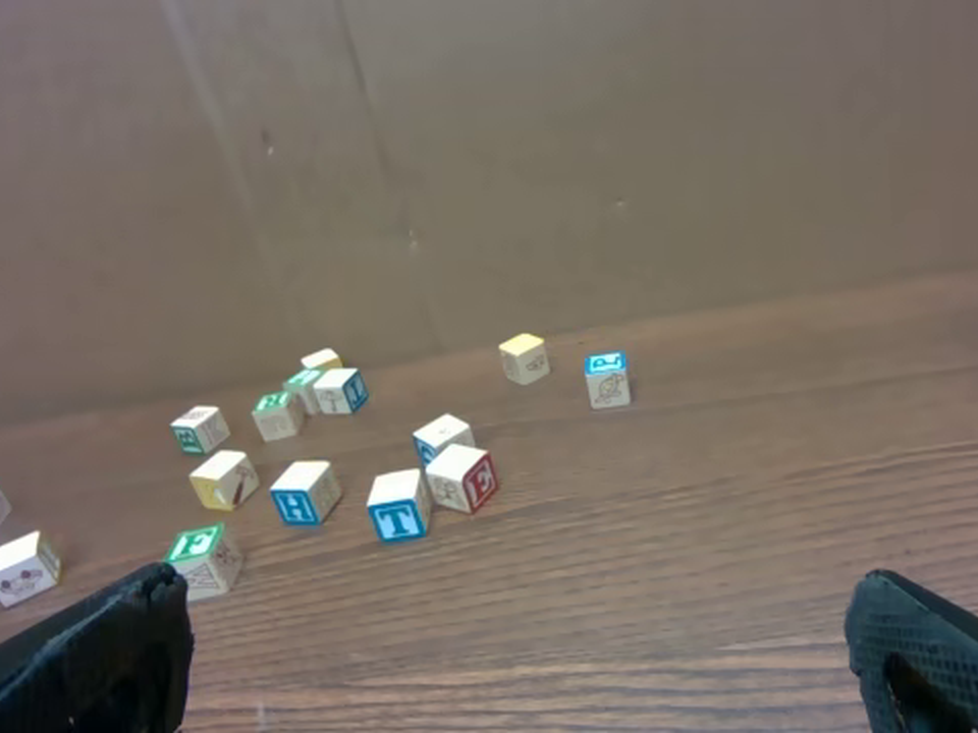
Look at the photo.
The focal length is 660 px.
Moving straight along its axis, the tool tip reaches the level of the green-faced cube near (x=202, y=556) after 0.229 m.
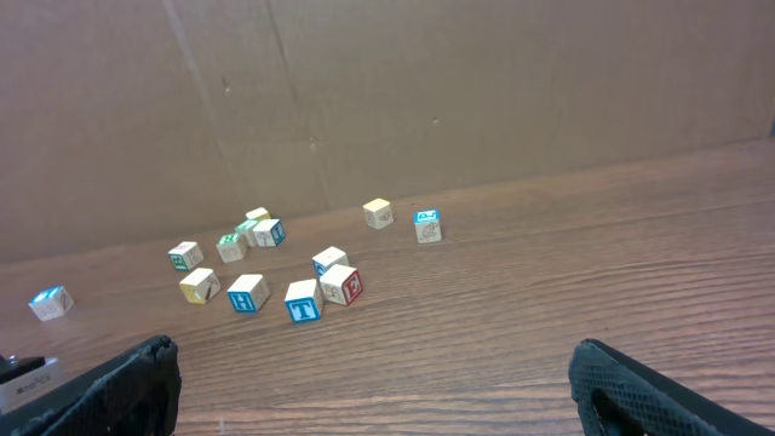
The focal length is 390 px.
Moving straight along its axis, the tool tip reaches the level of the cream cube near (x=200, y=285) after 0.319 m.
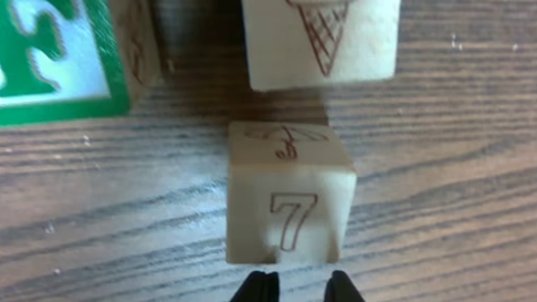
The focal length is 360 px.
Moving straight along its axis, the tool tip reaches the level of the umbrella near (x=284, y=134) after 0.022 m.
